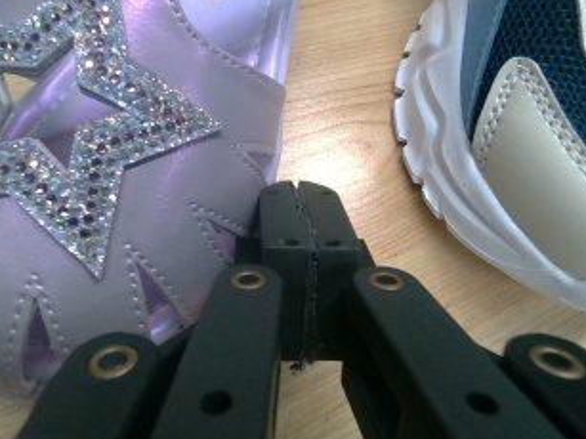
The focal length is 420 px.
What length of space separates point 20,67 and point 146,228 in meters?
0.041

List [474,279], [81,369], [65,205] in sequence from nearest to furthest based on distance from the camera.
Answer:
[81,369] < [65,205] < [474,279]

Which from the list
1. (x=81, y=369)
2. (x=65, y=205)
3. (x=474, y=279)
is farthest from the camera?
(x=474, y=279)

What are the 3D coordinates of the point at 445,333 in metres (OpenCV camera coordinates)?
(0.023, 0.017, 0.064)

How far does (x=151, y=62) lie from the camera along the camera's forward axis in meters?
0.084

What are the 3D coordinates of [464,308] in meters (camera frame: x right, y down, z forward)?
(0.053, 0.027, 0.130)

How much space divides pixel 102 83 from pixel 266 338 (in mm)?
60

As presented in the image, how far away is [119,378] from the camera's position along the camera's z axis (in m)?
0.055

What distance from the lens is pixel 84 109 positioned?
81 millimetres

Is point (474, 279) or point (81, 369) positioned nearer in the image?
point (81, 369)

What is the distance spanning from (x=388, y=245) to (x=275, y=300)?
70mm

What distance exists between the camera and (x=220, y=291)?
72 millimetres

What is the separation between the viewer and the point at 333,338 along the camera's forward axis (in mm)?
83

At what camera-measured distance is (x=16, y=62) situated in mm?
79

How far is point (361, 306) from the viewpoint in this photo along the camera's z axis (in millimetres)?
72

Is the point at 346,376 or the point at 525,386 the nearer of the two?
the point at 525,386

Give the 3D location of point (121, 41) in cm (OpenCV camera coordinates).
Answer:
(-3.5, -3.6, 8.2)

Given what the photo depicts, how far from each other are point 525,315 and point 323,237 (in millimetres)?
88

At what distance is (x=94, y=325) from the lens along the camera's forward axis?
0.235ft

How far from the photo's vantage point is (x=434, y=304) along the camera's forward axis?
71 mm

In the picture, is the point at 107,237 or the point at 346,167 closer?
the point at 107,237

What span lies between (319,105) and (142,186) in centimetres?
7.7

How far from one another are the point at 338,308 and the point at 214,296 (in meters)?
0.026
